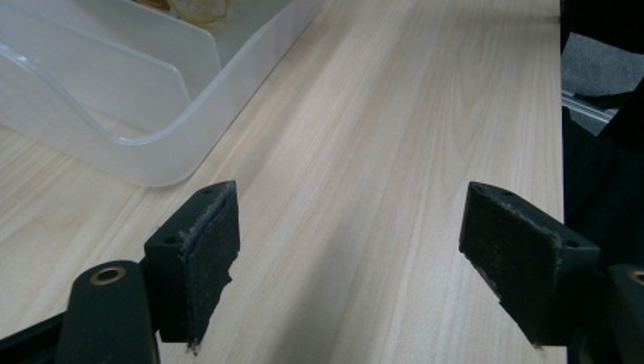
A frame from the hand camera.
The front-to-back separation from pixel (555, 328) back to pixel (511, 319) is 3.4 inches.
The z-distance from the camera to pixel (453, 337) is 5.9 inches.
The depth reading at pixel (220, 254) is 3.3 inches.
